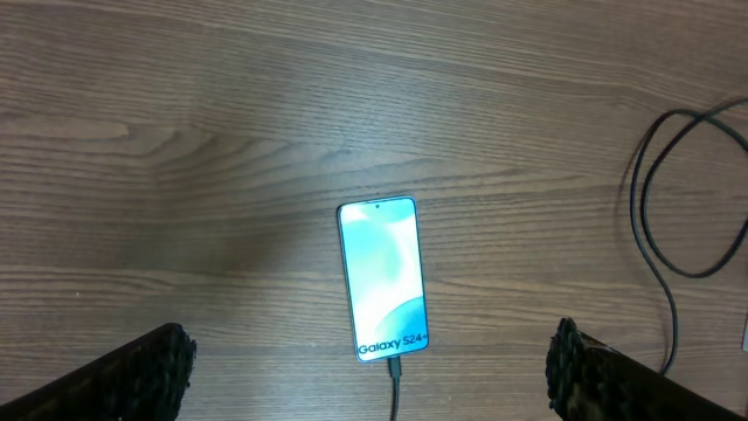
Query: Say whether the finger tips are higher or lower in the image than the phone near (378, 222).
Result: Lower.
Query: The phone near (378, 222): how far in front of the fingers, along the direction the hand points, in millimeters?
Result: Roughly 249 millimeters.
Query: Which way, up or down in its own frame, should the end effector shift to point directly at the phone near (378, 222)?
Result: Down.
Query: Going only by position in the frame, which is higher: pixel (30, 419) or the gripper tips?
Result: The gripper tips.
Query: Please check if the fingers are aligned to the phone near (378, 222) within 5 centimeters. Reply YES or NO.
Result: NO.
